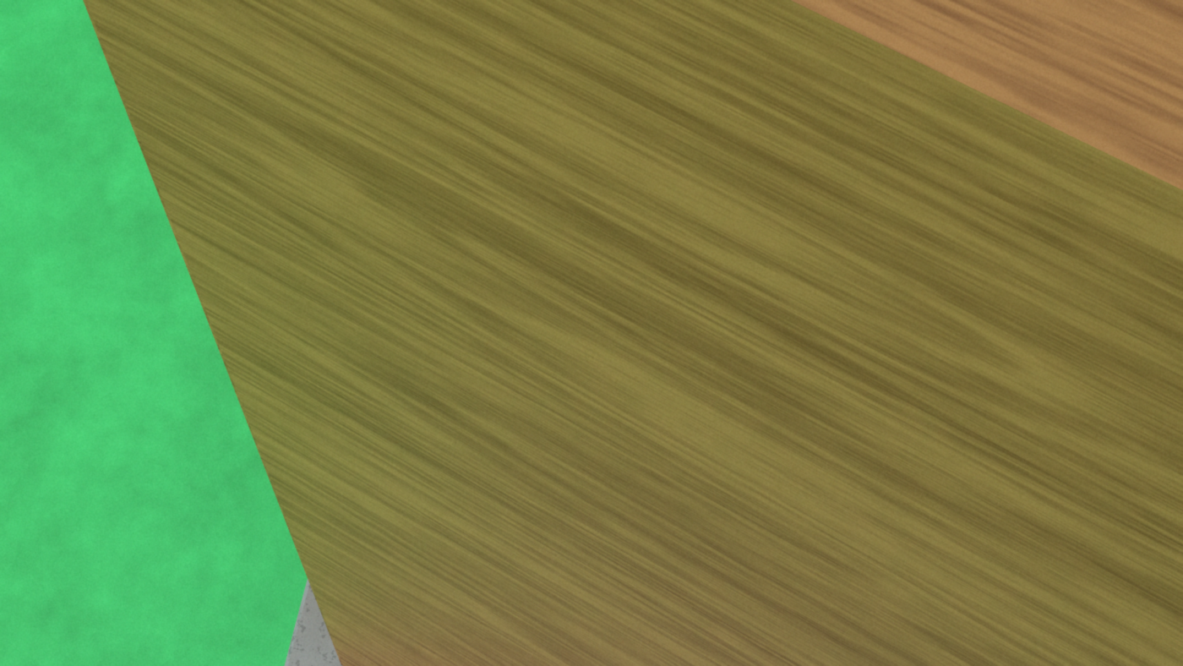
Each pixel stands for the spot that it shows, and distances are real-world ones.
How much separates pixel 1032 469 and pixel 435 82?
0.130 m

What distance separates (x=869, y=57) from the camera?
0.271 metres

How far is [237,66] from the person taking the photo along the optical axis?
39.3 cm

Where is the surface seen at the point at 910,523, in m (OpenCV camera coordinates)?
(0.065, 0.039, 0.389)

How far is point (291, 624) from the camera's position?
1.530 metres

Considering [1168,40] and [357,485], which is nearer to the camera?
[1168,40]

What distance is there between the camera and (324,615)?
0.771 metres

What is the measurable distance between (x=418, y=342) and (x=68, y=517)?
1186 mm

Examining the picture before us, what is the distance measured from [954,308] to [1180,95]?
0.061m

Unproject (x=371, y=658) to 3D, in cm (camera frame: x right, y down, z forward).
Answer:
(-9.1, 13.5, 78.7)

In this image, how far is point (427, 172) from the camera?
383 mm

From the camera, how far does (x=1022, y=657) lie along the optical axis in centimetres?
41.2

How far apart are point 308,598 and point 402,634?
156mm

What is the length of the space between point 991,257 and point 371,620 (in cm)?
47.6

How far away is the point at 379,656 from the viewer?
773mm

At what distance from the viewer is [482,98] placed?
0.345 m

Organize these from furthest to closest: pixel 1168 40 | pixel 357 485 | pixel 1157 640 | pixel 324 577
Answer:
pixel 324 577 > pixel 357 485 > pixel 1157 640 > pixel 1168 40

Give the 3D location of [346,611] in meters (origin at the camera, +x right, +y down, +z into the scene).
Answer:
(-0.096, 0.109, 0.741)

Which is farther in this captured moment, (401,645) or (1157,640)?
(401,645)

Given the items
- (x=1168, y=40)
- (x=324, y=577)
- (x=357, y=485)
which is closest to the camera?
(x=1168, y=40)

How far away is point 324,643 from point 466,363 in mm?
430

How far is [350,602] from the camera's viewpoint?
2.380ft
